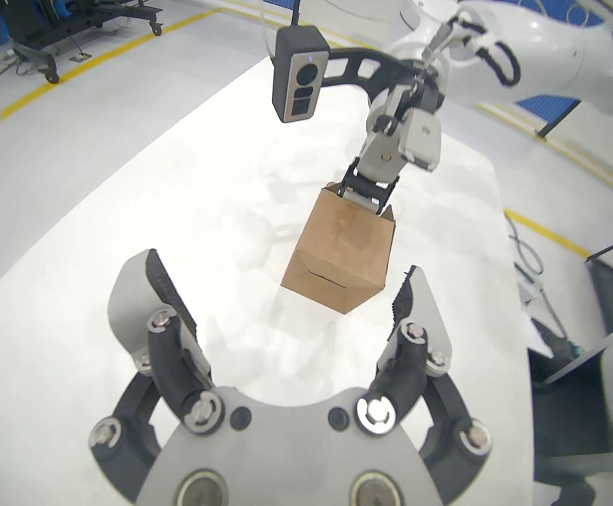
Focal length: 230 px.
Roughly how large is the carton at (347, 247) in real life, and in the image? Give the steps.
Real size ≈ 10.9 cm
Edges: (323, 304), (365, 207)
Size in the image = √((365 - 323)² + (304 - 207)²) = 106 px
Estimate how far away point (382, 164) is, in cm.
19.0
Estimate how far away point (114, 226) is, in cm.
24.3
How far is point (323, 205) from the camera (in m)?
0.218
